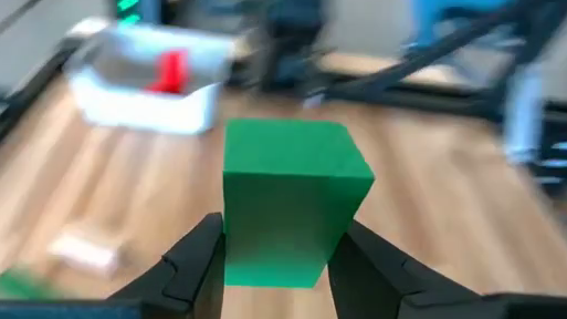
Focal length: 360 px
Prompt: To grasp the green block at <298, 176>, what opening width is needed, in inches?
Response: about 1.1 inches

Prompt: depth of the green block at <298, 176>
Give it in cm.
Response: about 7.0 centimeters

